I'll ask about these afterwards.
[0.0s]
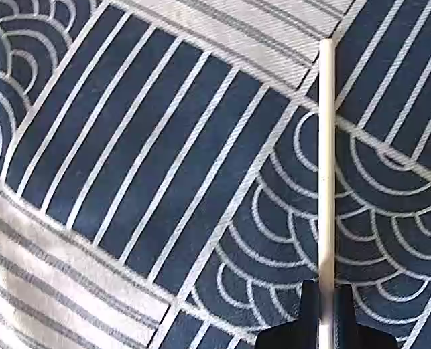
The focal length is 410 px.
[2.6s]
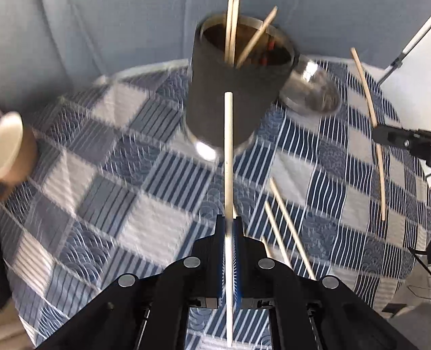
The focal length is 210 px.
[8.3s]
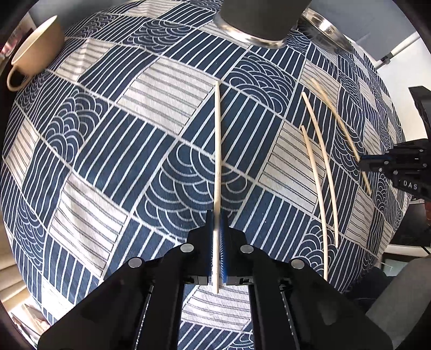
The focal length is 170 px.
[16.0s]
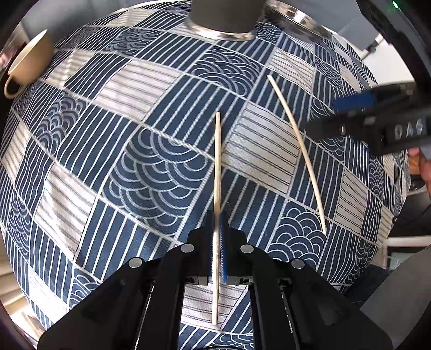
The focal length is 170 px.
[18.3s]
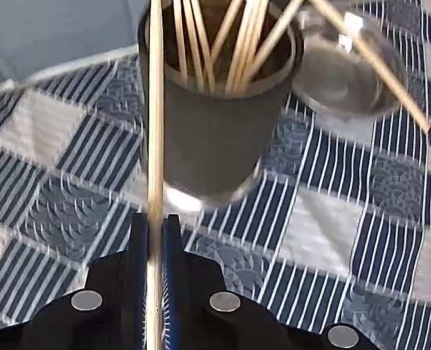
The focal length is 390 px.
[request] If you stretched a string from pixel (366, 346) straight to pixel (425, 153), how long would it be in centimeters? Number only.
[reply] 40.2
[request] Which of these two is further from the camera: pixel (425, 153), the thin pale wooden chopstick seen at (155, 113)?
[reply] pixel (425, 153)
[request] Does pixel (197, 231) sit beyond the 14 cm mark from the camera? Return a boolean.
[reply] True
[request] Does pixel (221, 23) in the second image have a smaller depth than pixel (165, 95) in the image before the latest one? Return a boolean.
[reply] False
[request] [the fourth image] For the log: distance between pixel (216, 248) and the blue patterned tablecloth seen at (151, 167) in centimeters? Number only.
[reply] 8.0
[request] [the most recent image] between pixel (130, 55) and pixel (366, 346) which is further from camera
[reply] pixel (130, 55)
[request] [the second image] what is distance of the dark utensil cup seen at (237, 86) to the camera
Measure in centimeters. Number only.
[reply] 18.5
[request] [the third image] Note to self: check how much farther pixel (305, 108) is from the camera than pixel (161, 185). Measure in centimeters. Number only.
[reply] 4.3
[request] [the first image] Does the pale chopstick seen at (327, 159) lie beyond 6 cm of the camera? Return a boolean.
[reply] True
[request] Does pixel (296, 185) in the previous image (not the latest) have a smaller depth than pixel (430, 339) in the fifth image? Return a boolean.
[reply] True
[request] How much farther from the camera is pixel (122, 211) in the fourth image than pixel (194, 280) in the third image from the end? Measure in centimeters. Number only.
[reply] 4.8
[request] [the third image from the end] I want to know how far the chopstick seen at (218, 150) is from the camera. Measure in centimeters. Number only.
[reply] 13.6
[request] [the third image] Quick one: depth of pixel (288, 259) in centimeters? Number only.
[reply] 13.4
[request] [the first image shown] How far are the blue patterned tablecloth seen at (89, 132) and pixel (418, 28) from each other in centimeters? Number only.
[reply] 10.7
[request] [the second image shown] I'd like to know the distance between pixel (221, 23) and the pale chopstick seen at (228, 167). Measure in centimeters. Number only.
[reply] 18.4
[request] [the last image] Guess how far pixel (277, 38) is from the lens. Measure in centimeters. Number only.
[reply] 25.3
